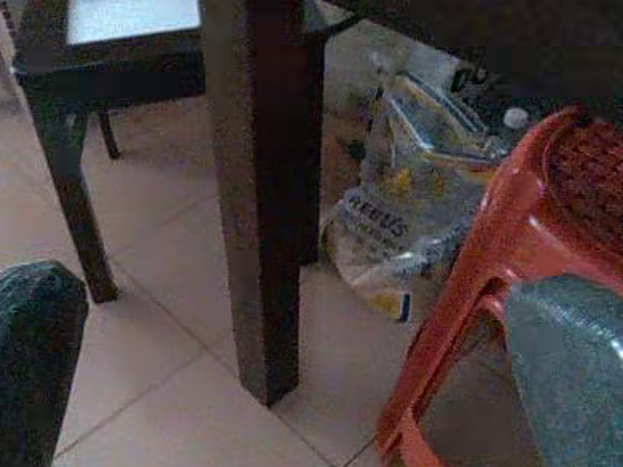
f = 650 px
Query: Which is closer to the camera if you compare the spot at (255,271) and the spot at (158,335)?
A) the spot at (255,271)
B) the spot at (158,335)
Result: A
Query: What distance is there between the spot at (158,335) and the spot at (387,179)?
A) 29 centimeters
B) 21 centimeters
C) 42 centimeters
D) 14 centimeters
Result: C
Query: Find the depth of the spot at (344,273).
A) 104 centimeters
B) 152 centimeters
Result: A
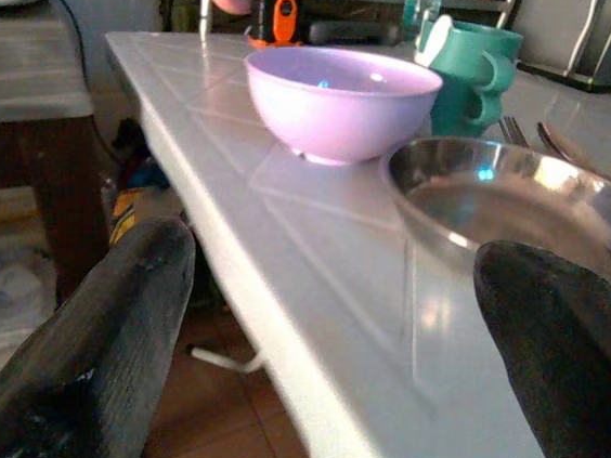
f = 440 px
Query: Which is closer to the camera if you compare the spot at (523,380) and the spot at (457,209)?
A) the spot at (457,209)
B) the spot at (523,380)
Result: B
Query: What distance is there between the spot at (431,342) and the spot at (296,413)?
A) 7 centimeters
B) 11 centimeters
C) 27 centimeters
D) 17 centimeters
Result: A
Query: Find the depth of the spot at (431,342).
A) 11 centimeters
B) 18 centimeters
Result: B
